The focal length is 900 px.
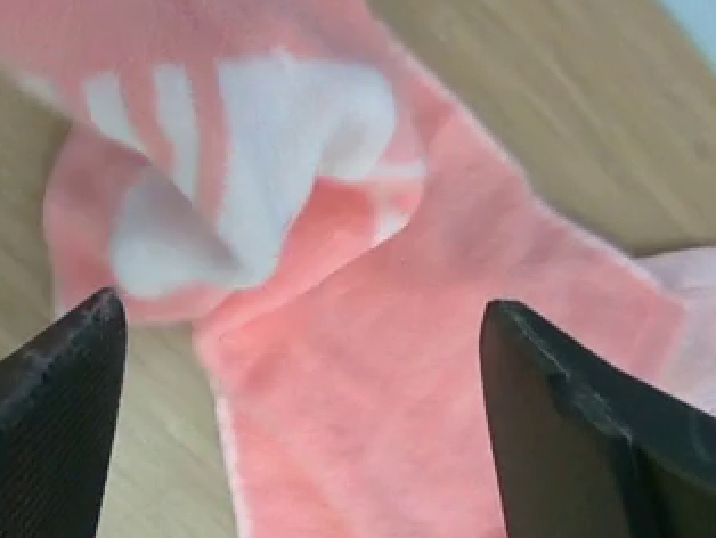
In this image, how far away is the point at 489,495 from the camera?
0.394 meters

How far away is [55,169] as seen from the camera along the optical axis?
1.091ft

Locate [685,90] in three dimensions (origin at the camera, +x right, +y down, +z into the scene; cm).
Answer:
(15.0, -8.2, 40.9)

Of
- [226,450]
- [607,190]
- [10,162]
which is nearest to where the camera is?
[10,162]

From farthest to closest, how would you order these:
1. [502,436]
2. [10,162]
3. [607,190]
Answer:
[607,190] → [10,162] → [502,436]

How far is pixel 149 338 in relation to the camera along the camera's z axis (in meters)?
0.340

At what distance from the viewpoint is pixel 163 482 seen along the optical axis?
0.353 m

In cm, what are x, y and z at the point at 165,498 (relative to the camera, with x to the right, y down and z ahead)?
(-7.6, 8.9, 35.4)

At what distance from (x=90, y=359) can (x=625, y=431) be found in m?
0.072

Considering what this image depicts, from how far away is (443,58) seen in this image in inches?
14.72

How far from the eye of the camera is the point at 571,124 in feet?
1.290

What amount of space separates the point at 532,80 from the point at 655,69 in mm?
62

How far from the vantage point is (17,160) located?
32.9 centimetres

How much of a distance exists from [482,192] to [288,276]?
90mm

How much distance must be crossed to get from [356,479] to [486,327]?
24.2cm

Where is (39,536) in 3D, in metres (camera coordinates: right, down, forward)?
(-0.036, 0.030, 0.103)

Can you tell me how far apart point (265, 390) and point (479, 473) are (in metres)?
0.106

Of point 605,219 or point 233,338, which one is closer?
point 233,338

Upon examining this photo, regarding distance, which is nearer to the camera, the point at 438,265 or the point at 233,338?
the point at 233,338

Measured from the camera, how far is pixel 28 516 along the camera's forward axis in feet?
0.323

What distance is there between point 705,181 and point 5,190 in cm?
30.5

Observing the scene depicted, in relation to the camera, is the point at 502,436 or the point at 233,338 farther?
the point at 233,338

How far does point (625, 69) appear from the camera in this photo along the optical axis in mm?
399
